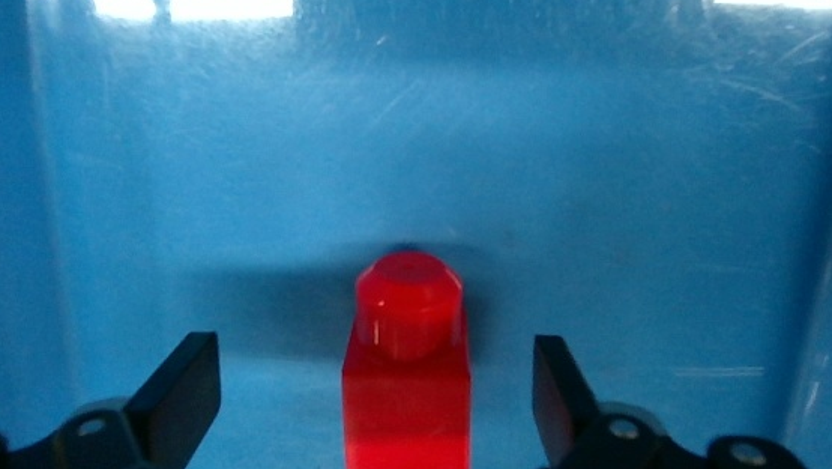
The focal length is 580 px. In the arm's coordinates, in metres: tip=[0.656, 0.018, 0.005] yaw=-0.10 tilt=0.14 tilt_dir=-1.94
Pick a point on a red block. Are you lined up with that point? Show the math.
Red block: at (407, 418)
Where the gripper would land: (375, 374)
Gap right in the picture ≈ 0.010 m
Gap up in the picture ≈ 0.006 m, after correcting for the viewing angle (in raw pixels, the point is below the landing spot)
Picture right, in the arm's axes = (cos(yaw), sin(yaw)) = (cos(-0.10), sin(-0.10)) = (0.995, -0.100)
Picture up, in the arm's axes = (-sin(yaw), cos(yaw)) = (0.100, 0.995)
Move = gap right × picture right + gap up × picture up = 0.010 × (0.995, -0.100) + 0.006 × (0.100, 0.995) = (0.011, 0.005) m
New position = tip + move = (0.656, 0.018) + (0.011, 0.005) = (0.667, 0.023) m
Distance to move = √(0.011² + 0.005²) = 0.012 m
Lined up (within 0.02 m)? 0.012 < 0.02, so yes
